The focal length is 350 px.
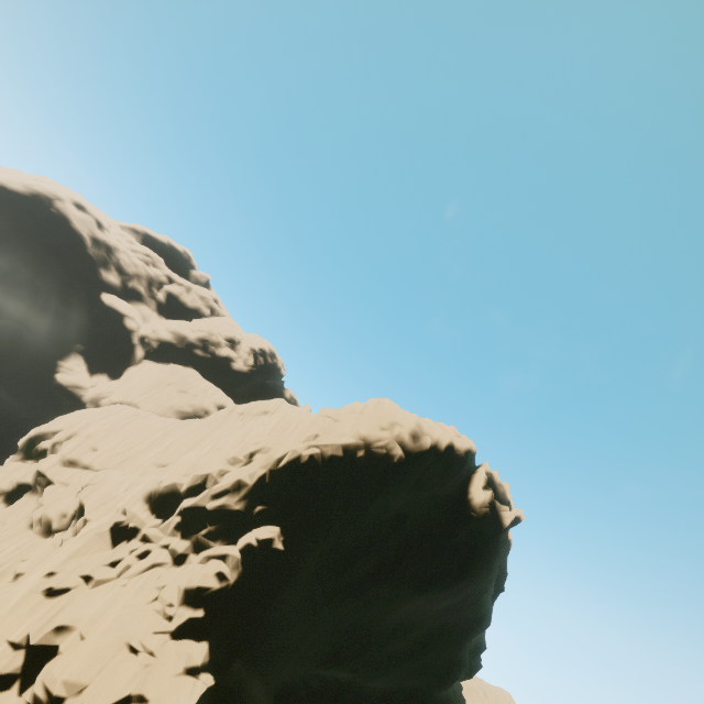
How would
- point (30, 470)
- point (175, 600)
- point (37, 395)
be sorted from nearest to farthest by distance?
point (175, 600)
point (30, 470)
point (37, 395)

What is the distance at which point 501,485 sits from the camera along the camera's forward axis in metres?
24.9

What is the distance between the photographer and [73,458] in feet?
95.5

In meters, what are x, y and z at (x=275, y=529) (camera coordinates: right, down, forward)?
(-3.74, 8.69, 17.22)

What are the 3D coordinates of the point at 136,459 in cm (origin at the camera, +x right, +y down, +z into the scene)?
(-1809, 902, 2961)

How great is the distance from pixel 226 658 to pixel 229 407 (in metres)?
31.6

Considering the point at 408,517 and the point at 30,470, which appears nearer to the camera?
the point at 408,517

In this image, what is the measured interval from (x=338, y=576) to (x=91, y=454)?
23516mm

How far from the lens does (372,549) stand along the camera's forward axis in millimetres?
19891

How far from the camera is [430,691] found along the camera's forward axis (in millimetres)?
22406

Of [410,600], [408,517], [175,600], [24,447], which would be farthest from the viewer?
[24,447]

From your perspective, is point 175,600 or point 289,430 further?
point 289,430

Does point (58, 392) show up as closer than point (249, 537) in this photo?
No

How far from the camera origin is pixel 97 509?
21.3 meters

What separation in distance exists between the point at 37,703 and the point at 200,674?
5461 mm

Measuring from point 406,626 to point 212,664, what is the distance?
1122cm

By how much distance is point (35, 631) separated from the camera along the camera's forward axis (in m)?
14.2

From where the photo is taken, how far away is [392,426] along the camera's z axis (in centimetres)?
2206

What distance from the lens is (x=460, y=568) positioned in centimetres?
1928

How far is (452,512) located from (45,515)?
2689 cm

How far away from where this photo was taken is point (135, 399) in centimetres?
7356

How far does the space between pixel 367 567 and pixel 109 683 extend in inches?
466

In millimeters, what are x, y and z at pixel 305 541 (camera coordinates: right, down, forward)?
(-2333, 9467, 17562)
